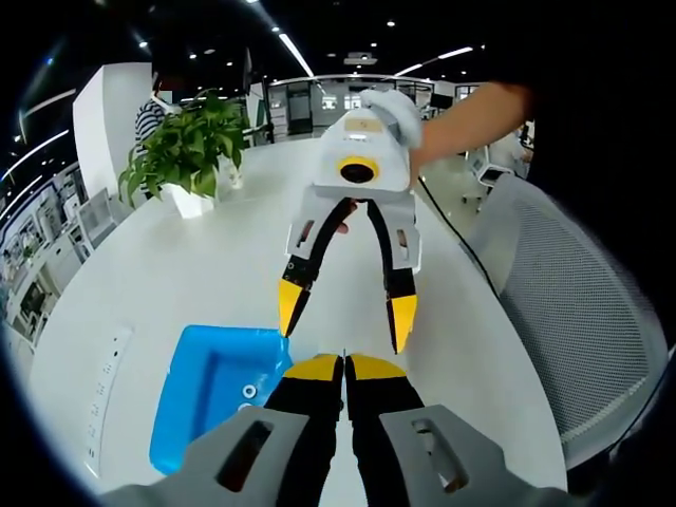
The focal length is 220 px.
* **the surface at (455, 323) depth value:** 9.5 in
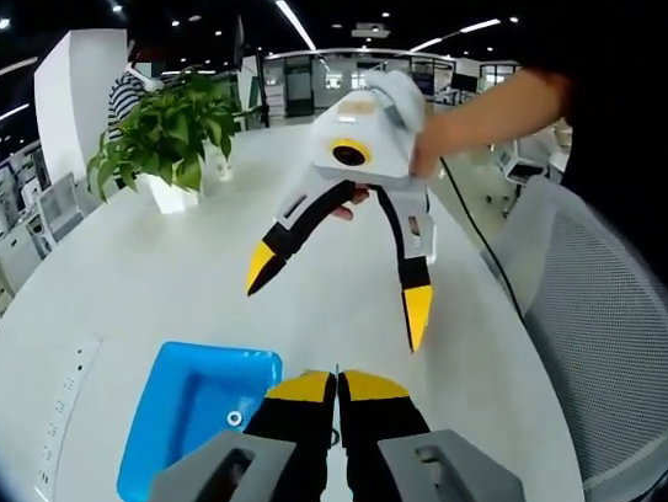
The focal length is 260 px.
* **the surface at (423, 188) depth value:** 7.9 in
